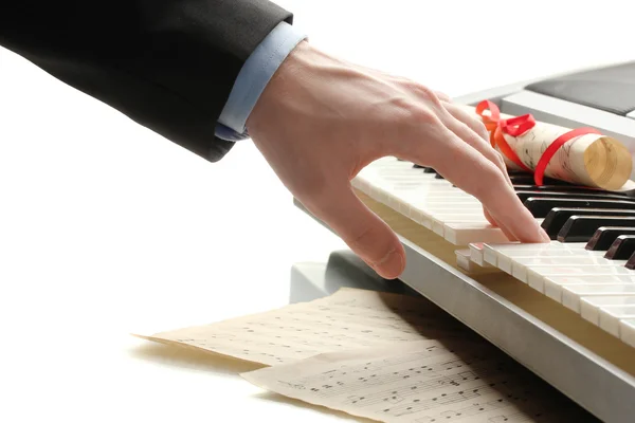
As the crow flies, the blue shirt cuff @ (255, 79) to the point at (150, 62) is 0.063 m.
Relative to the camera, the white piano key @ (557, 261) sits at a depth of 0.929 m.
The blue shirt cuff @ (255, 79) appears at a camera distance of 0.914 m.
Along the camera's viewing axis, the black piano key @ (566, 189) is 1.144 m out.
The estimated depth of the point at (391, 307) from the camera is 1.116 m.
